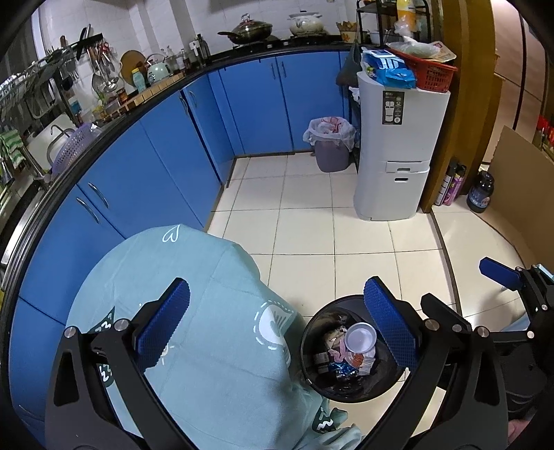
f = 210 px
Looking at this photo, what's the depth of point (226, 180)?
Its depth is about 1.462 m.
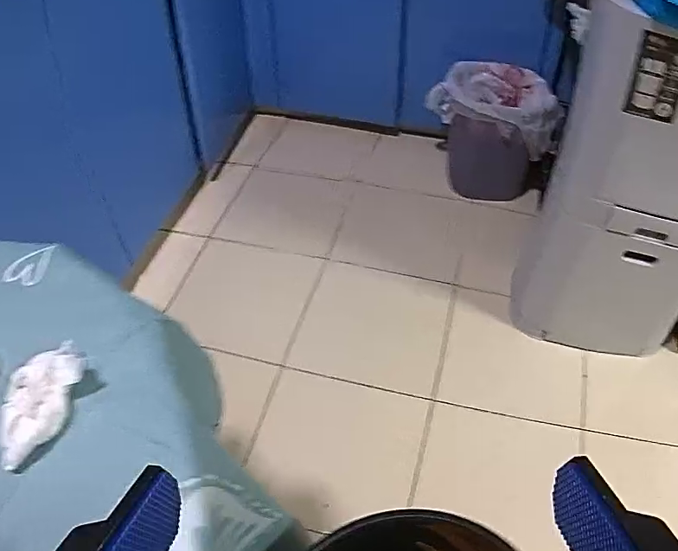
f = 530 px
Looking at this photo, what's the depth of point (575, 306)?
Its depth is about 0.970 m.
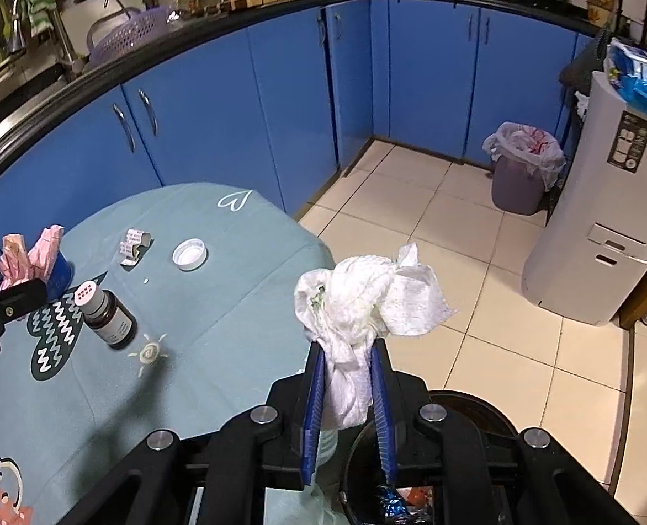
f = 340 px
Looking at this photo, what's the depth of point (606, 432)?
Its depth is about 0.613 m.
